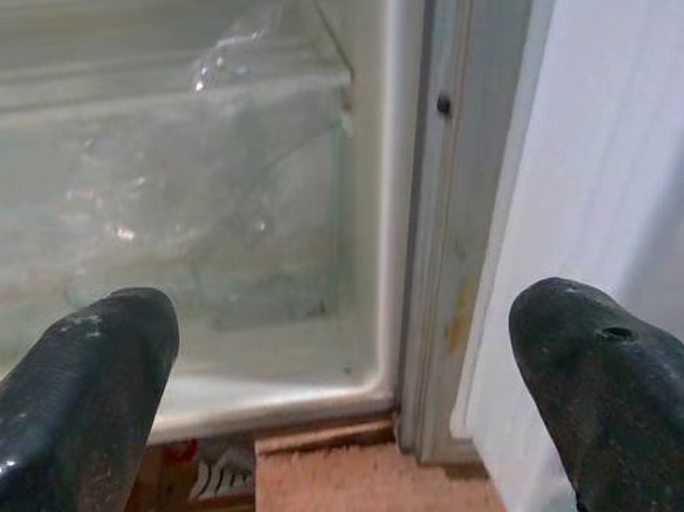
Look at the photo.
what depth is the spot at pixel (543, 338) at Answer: about 3.6 in
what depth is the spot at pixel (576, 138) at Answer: about 8.0 in
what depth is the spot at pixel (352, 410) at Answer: about 17.8 in
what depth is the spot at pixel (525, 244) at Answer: about 10.0 in
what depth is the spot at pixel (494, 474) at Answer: about 13.1 in
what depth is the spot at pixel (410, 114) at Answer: about 11.1 in
